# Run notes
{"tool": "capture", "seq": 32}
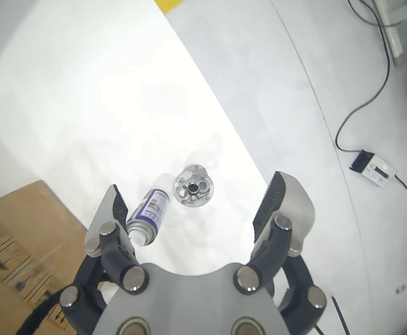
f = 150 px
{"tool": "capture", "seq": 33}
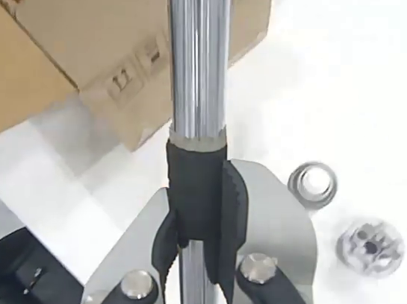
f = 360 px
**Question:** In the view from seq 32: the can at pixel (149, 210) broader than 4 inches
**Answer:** Nope.

